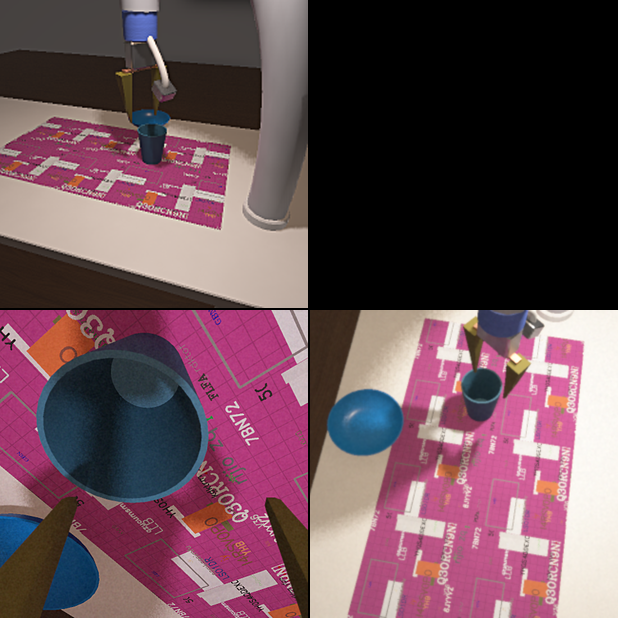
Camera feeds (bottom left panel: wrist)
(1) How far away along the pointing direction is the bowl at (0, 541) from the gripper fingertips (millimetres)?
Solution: Estimated 134 mm.
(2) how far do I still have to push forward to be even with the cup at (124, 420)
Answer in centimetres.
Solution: The cup at (124, 420): 10.2 cm.
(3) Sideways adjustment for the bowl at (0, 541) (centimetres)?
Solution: That's 18.0 cm to the left.
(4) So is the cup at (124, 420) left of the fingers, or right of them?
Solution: Left, judging by the image.
